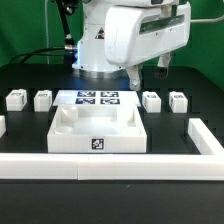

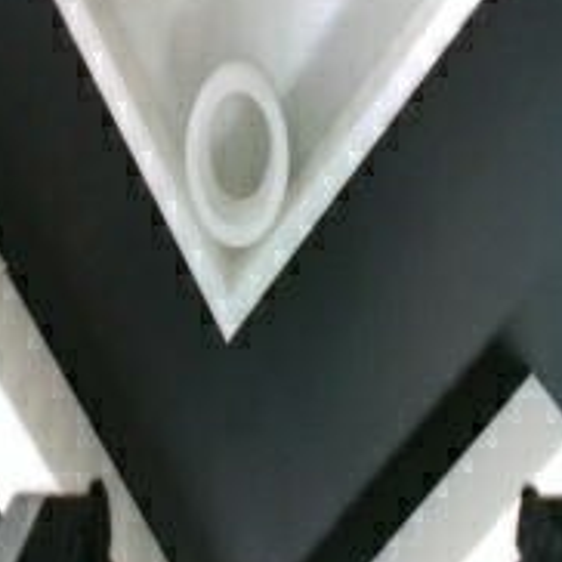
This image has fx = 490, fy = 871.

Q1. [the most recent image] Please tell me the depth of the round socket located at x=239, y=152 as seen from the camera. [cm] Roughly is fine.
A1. 18

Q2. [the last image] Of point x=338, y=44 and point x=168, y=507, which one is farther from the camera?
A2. point x=168, y=507

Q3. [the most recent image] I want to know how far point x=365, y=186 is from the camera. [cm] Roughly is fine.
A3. 19

